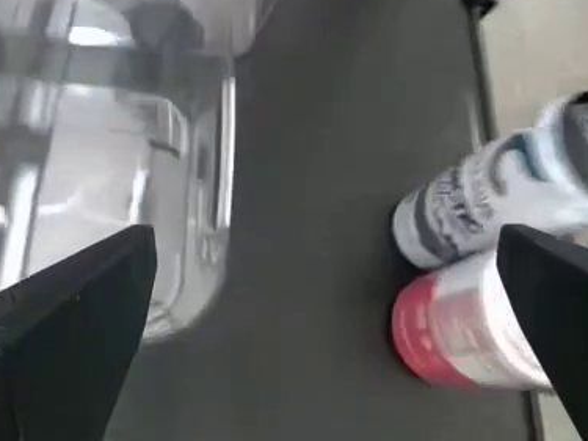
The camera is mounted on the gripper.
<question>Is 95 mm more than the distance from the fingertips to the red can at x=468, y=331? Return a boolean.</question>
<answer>false</answer>
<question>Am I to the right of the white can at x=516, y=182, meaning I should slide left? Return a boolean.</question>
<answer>false</answer>
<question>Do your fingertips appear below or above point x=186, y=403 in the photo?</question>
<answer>Above.</answer>
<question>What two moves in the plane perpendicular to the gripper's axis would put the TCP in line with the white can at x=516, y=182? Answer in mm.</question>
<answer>94 mm right and 31 mm down.</answer>
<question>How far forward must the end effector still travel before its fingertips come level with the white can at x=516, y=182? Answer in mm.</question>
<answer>Approx. 115 mm.</answer>
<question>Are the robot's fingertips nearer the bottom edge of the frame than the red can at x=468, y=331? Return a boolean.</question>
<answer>False.</answer>
